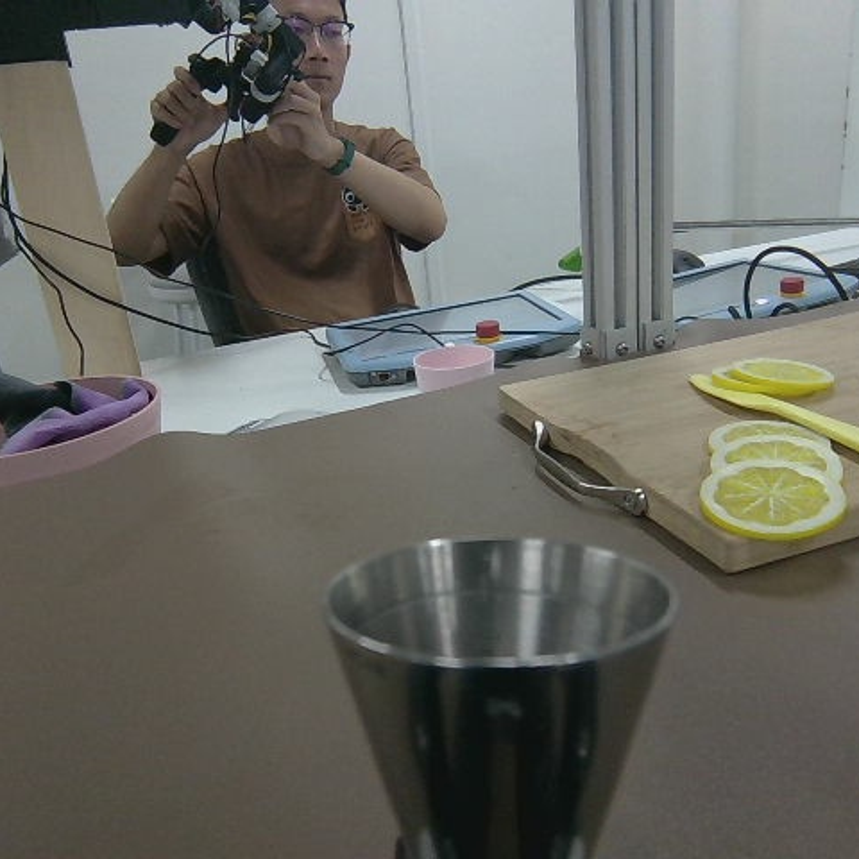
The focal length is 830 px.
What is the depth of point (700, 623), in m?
0.32
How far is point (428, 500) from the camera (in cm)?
44.4
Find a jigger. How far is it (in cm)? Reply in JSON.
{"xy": [448, 627], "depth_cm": 21.3}
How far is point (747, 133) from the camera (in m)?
2.47
